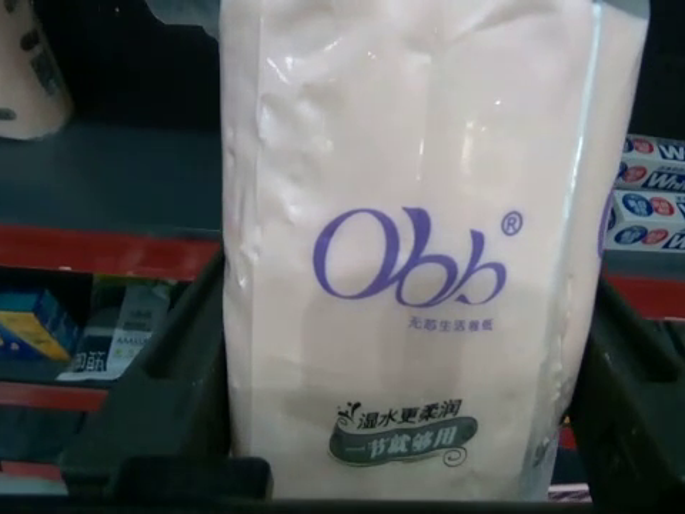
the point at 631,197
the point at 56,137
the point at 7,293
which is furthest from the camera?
the point at 7,293

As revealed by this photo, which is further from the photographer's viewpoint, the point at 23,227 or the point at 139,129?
the point at 139,129

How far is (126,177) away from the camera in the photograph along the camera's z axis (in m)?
0.448

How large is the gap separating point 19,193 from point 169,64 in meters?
0.225

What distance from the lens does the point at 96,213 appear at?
1.375 feet

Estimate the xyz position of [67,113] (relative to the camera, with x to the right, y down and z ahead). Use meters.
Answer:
(-0.282, -0.148, 0.484)

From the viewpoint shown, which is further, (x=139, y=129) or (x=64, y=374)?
(x=64, y=374)

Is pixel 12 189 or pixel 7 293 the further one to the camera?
pixel 7 293

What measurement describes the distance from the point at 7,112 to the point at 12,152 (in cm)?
3.9

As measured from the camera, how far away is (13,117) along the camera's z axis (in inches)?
17.64

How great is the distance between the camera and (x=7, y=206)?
41.8 cm

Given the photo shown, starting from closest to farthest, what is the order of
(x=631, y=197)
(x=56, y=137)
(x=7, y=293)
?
1. (x=631, y=197)
2. (x=56, y=137)
3. (x=7, y=293)

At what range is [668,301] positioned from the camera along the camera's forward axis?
0.417 meters

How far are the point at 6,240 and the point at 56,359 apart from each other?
42.3 cm

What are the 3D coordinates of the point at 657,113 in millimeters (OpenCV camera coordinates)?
(374, -171, 537)

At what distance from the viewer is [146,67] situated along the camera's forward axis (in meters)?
0.543

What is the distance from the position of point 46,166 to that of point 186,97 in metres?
0.159

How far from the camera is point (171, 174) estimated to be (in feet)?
1.483

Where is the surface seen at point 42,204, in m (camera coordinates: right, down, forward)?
(-0.268, -0.047, 0.421)

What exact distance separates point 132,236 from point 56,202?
0.278 ft

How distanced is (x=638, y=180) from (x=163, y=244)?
0.464 metres

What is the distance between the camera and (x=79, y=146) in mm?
469

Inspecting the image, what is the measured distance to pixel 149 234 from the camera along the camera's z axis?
1.335 ft
